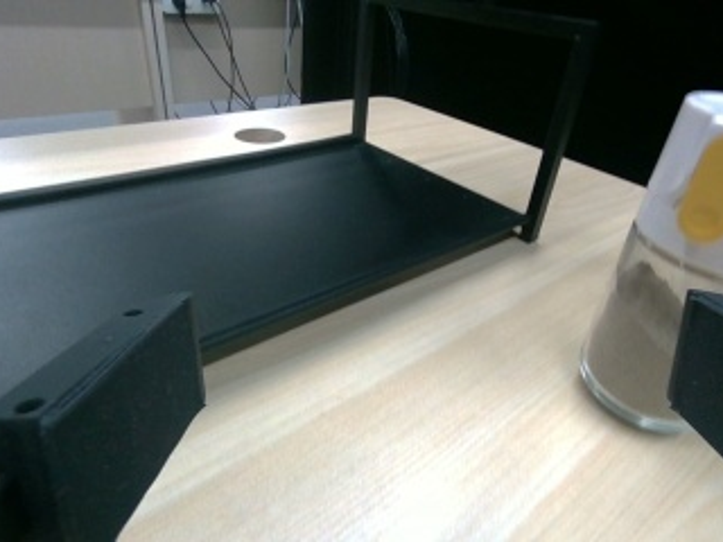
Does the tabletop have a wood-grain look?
Yes, the tabletop has a pale wood-grain look.

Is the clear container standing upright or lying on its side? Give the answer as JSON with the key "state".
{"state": "upright"}

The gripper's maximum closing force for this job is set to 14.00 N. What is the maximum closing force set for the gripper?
14.00 N

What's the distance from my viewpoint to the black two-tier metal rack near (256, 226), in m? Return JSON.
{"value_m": 0.310}

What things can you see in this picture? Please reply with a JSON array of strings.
["black rack", "light wooden table", "clear container with a white and yellow top", "black gripper fingers", "cables"]

